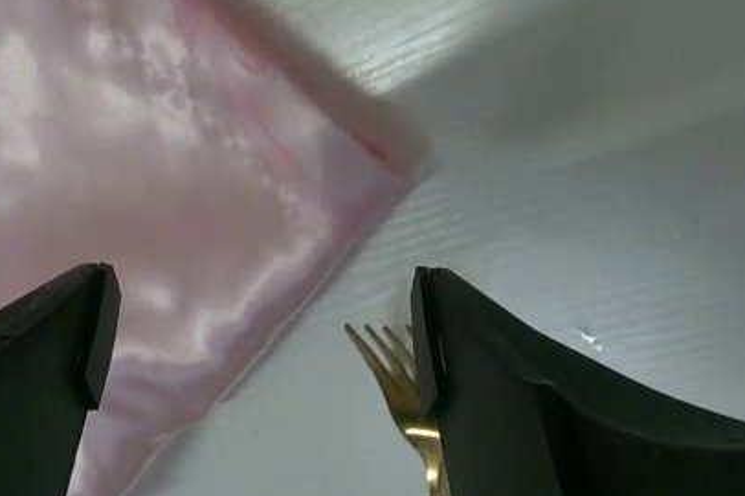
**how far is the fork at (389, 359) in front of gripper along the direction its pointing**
0.6 in

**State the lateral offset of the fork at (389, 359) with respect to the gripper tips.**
right 1.4 in

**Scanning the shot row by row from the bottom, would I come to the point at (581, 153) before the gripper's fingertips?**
no

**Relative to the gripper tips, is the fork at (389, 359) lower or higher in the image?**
lower

